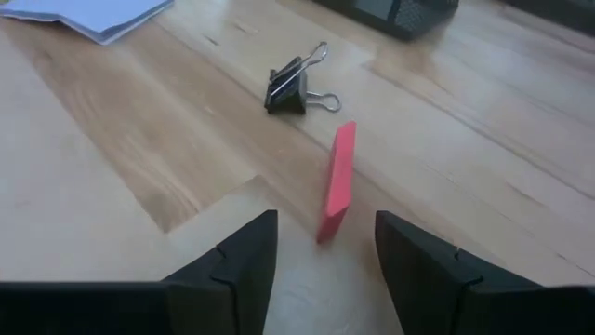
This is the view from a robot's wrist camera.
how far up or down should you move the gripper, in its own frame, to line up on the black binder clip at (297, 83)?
up 4.3 cm

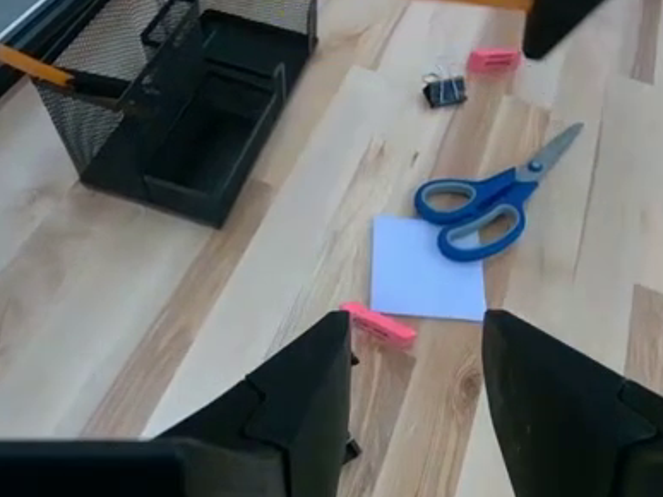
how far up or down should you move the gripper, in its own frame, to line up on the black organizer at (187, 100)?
up 1.6 cm

